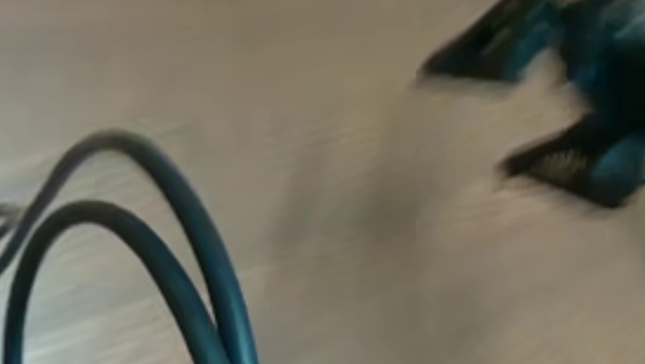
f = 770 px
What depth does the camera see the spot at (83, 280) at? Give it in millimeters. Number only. 514
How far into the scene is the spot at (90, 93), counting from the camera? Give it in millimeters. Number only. 572
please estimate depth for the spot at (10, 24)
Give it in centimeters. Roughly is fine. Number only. 56
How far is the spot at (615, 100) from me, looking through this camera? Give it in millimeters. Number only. 427
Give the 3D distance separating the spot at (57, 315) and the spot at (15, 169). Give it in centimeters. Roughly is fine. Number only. 11
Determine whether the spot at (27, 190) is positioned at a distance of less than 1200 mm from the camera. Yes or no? yes
